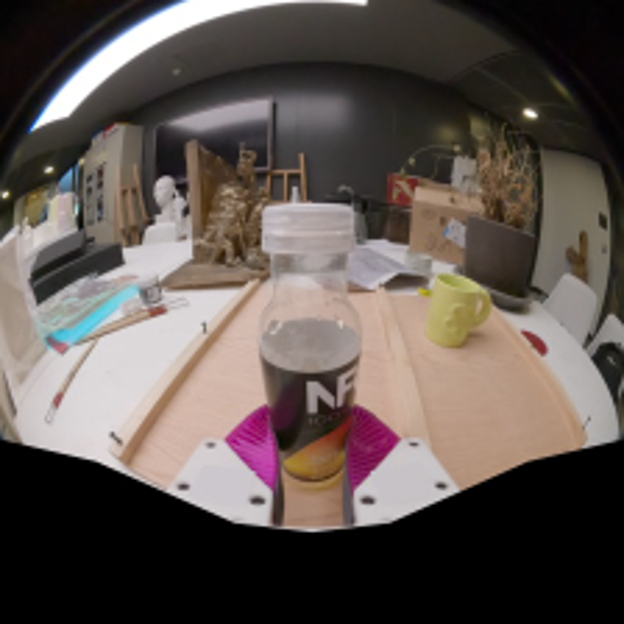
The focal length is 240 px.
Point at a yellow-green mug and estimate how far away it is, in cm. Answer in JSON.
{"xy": [458, 307], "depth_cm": 30.4}
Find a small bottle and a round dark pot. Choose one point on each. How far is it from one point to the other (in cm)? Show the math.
Small bottle: at (310, 335), depth ≈ 8.9 cm
Round dark pot: at (500, 257), depth ≈ 44.7 cm
Gap in the image plane ≈ 47.3 cm
Depth gap = 44.7 − 8.9 = 35.8 cm
Total distance = √(gap in the image plane² + depth gap²) = √(47.3² + 35.8²) = 59.3 cm
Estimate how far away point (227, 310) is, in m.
0.401
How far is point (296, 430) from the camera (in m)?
0.105
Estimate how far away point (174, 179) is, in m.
2.170
